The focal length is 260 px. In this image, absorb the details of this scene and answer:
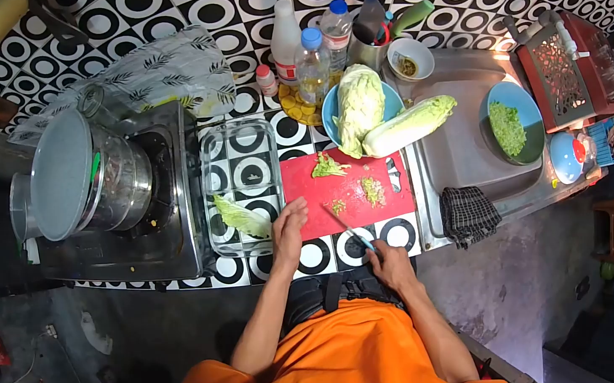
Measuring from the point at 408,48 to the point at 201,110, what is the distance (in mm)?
533

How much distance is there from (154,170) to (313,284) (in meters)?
0.404

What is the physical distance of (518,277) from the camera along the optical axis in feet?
3.962

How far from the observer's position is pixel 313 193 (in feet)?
1.845

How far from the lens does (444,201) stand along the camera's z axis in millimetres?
532

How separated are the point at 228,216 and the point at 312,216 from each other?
184 mm

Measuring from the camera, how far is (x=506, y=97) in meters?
0.470

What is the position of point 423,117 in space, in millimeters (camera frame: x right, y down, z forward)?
(212, -134, 424)

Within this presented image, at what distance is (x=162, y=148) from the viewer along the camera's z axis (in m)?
0.459

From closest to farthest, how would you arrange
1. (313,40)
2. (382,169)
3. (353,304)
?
(313,40) → (353,304) → (382,169)

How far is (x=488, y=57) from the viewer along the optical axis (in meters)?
0.555

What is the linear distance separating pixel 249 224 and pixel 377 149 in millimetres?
315

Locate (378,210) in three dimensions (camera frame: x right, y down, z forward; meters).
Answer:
(0.155, 0.042, 0.549)

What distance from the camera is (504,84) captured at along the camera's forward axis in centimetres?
44.5

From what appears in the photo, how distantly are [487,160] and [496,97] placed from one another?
6.53 inches

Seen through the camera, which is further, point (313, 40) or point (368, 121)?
point (368, 121)

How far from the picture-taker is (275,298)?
0.396 meters

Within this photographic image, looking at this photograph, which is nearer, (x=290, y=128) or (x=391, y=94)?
(x=391, y=94)

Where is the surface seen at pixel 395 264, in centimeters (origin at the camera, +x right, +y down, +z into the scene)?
(16.4, 13.8, 45.2)

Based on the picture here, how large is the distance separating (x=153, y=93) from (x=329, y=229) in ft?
1.847

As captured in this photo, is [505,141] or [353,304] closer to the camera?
[353,304]

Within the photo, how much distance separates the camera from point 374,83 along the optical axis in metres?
0.454

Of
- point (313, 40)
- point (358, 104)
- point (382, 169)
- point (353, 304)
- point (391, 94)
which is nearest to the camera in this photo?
point (313, 40)
